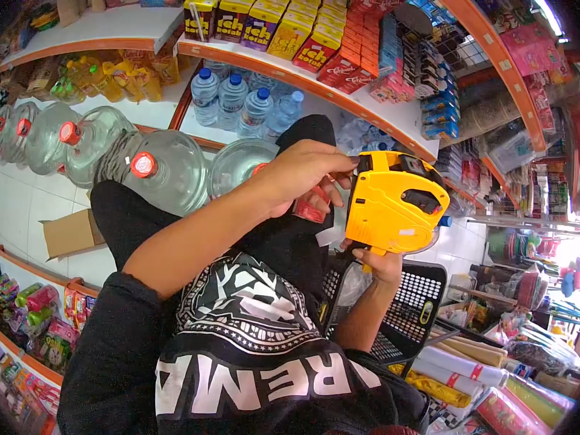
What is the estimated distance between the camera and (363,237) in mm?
287

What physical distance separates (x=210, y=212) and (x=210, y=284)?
0.537 ft

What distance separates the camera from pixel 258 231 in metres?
0.397

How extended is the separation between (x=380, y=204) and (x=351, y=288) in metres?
0.670

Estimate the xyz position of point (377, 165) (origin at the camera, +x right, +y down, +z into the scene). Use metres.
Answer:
(0.091, -0.055, 0.215)

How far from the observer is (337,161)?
0.209 m

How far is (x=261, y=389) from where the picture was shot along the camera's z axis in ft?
0.511

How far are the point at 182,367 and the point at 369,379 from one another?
196 millimetres

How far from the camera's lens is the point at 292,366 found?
186 millimetres

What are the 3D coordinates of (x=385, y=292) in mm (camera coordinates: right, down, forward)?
(171, 134, 355)

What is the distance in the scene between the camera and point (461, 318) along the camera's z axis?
1.289m

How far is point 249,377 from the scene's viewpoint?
16.6 centimetres

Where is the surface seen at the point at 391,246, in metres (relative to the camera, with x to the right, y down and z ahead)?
(0.145, 0.040, 0.292)

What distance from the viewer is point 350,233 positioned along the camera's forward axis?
285mm

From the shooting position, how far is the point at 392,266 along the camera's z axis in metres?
0.315

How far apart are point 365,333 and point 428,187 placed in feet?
0.960

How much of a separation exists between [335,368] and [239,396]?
0.113 metres
